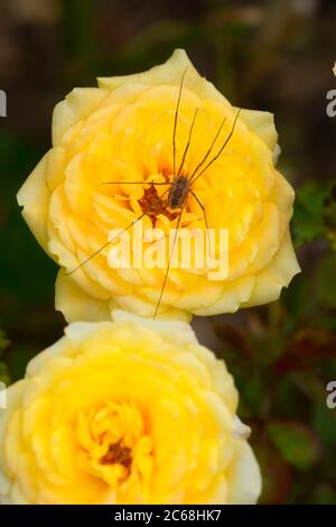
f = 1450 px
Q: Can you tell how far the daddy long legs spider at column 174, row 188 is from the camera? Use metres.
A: Maybe 0.305 metres.
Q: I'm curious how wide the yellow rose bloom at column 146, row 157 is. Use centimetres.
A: About 5.5 centimetres.
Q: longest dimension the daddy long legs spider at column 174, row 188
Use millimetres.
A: 49 millimetres.
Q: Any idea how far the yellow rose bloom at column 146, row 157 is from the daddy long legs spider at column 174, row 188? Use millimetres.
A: About 9 millimetres.
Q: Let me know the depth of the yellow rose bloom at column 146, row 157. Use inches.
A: Approximately 12.1 inches.
